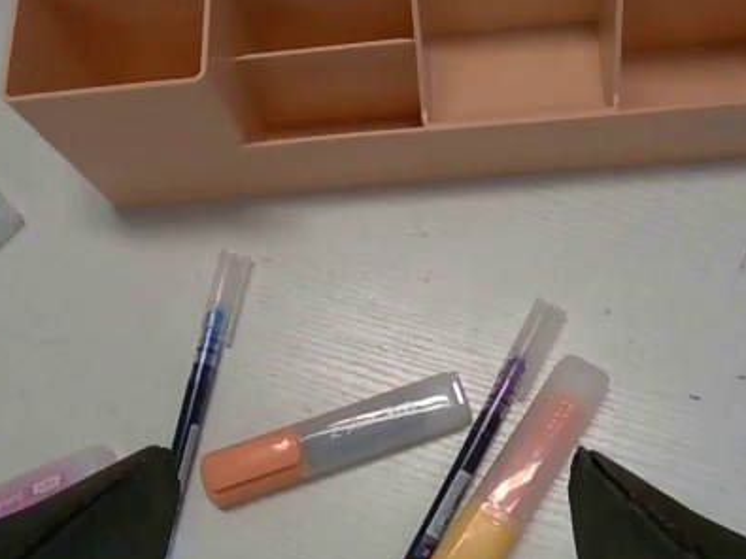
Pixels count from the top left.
<question>If this image is rotated 90 degrees counterclockwise, would the purple highlighter @ [21, 488] end up below or above the gripper?</question>
<answer>below</answer>
<question>If the purple highlighter @ [21, 488] is struck on the side facing toward the orange highlighter @ [471, 554], which way does it get knocked from the camera's view, left or right?</question>
<answer>left</answer>
